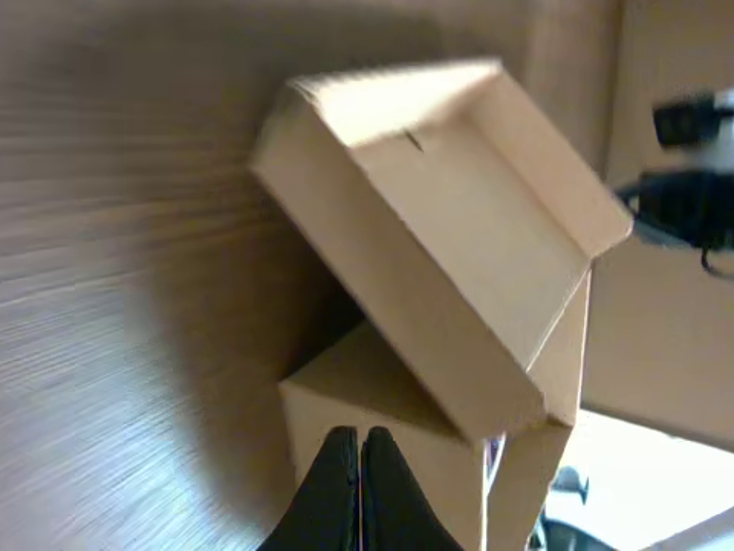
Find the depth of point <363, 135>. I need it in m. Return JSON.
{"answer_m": 0.230}
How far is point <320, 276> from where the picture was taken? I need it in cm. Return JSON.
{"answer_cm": 24.8}
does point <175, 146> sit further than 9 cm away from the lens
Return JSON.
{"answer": true}
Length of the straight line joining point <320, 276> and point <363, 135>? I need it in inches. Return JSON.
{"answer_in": 2.8}
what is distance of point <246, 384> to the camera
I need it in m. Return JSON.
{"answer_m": 0.217}
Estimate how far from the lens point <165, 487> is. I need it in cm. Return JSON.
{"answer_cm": 18.8}
